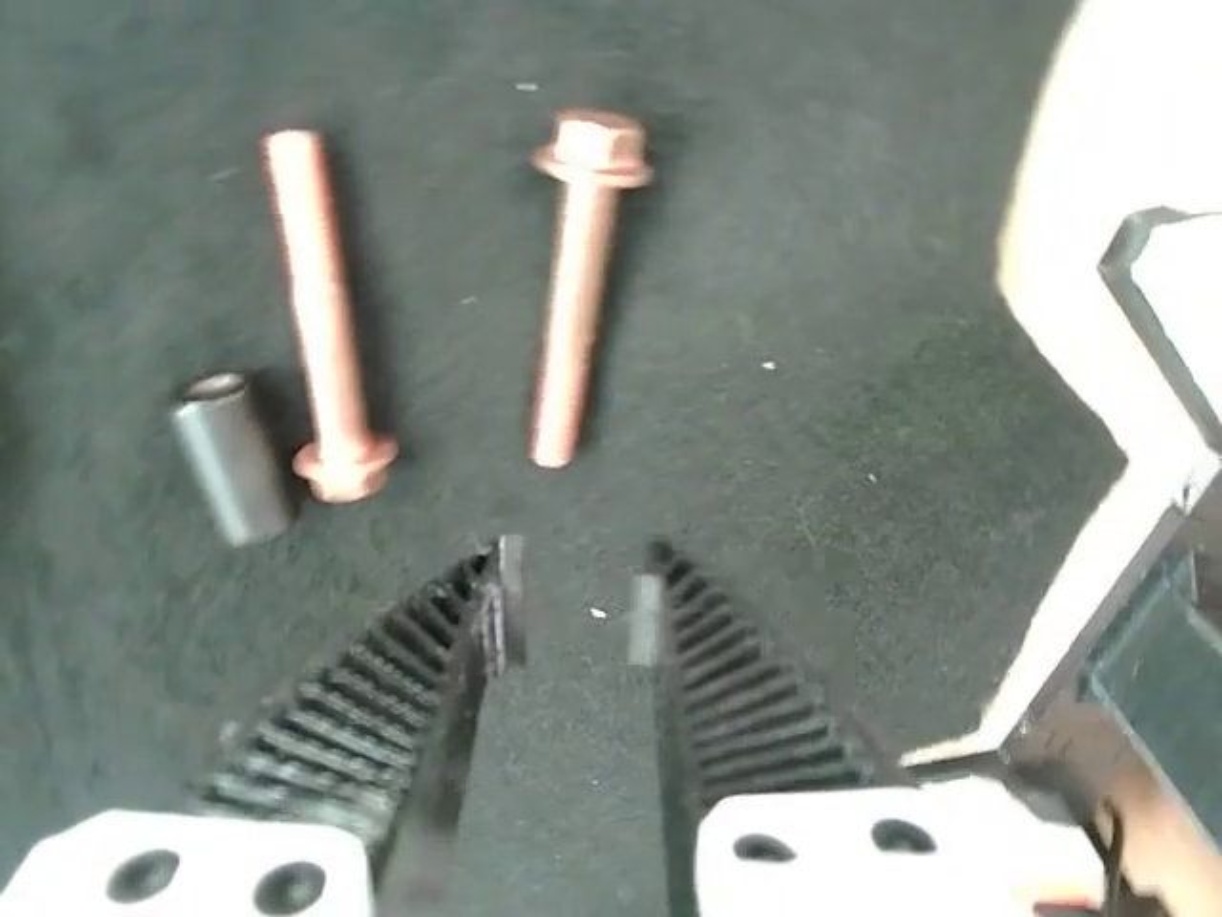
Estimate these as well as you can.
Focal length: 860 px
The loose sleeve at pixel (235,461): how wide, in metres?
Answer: 0.019
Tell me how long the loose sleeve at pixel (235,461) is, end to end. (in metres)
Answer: 0.039
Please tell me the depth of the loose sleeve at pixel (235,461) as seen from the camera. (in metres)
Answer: 0.187
